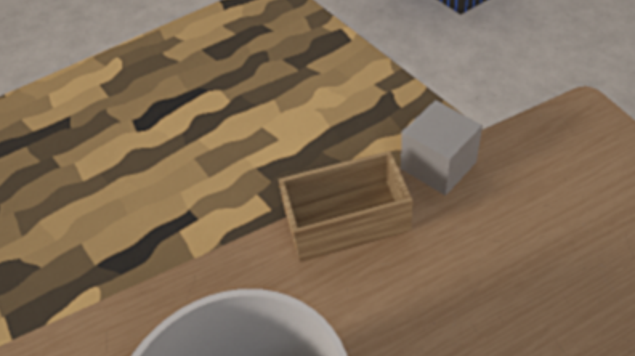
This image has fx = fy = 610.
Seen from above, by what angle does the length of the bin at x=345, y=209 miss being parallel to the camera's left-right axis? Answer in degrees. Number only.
14
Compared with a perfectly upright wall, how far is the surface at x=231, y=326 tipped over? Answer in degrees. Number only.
0
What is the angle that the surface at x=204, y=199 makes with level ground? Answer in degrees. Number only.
0
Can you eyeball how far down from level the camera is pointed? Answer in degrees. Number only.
51
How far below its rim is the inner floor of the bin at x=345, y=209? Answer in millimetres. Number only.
28
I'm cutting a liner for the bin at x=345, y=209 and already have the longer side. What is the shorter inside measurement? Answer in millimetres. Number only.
34
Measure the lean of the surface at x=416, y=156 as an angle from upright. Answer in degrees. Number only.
0
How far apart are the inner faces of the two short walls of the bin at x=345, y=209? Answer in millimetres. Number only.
63
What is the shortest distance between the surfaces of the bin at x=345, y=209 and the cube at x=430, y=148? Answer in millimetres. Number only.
13
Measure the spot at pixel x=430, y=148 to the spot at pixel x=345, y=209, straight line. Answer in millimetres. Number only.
64
